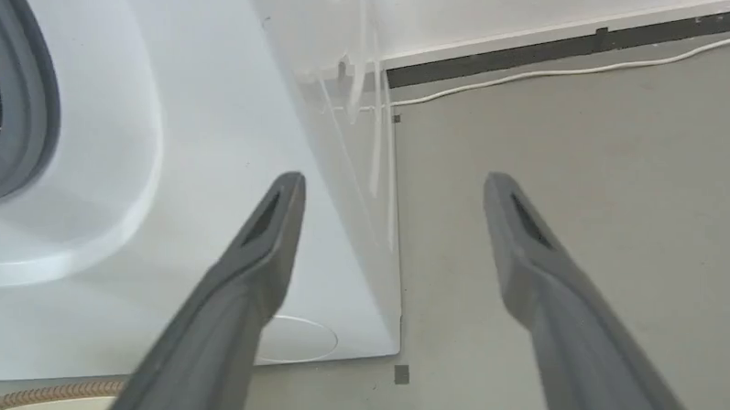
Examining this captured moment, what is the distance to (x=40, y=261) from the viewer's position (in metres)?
0.402

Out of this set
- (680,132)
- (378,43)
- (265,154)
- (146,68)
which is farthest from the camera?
(378,43)

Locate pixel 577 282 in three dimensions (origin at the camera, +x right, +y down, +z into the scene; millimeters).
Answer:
(38, 14, 80)

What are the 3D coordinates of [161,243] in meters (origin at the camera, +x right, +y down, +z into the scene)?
(-0.155, 0.029, 0.351)

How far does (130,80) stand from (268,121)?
0.086 m

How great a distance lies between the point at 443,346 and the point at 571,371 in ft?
1.585

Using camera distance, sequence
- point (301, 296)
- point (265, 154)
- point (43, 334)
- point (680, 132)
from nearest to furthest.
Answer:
point (265, 154) → point (301, 296) → point (43, 334) → point (680, 132)

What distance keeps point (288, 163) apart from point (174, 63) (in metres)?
0.087

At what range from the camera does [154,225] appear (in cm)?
33.4

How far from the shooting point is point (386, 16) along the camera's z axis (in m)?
0.756

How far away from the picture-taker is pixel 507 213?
0.314ft

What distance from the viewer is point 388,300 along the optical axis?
46.3 cm

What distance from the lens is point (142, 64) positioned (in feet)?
0.827

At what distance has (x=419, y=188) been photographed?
686 millimetres

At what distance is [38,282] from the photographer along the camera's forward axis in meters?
0.400

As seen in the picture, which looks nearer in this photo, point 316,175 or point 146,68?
point 146,68

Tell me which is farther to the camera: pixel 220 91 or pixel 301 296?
pixel 301 296

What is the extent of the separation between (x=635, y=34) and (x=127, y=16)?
0.813m

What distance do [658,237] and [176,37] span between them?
575 millimetres

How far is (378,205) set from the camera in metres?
0.493

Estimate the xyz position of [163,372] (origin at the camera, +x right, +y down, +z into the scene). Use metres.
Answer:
(-0.029, 0.024, 0.068)

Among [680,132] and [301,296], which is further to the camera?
[680,132]

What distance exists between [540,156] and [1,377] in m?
0.785
